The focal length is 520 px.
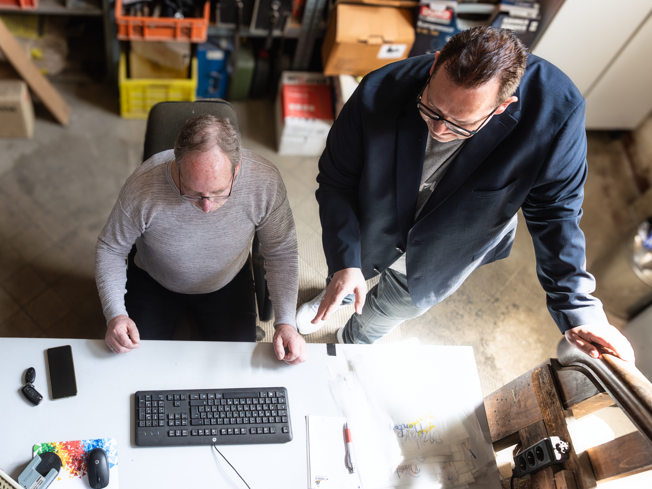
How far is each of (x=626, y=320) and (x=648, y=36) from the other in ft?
4.94

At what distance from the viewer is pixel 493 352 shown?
2.51 meters

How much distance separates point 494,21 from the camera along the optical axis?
8.78ft

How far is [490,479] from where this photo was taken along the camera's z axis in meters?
1.43

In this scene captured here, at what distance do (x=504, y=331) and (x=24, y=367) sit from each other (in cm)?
209

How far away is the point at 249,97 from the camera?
319cm

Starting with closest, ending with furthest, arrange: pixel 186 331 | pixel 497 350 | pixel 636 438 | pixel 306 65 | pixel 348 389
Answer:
pixel 636 438 → pixel 348 389 → pixel 186 331 → pixel 497 350 → pixel 306 65

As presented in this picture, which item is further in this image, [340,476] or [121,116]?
[121,116]

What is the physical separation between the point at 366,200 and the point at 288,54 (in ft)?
6.29

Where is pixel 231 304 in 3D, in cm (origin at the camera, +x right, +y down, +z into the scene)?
(-32, 21, 176)

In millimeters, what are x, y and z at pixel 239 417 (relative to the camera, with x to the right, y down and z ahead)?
(-227, 453, 1349)

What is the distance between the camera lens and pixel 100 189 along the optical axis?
2.64 metres

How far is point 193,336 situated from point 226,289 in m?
0.20

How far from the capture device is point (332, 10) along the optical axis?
2.72 meters

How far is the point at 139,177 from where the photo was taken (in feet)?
4.73

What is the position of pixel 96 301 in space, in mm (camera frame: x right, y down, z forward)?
(-1029, 255, 2303)

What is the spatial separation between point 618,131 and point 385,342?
231 cm

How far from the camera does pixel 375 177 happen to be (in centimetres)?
139

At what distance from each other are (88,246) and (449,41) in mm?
1973

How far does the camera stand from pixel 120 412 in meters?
1.30

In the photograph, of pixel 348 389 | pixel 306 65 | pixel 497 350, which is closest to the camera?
pixel 348 389

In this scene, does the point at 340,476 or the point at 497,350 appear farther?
the point at 497,350

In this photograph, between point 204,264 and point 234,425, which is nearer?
point 234,425
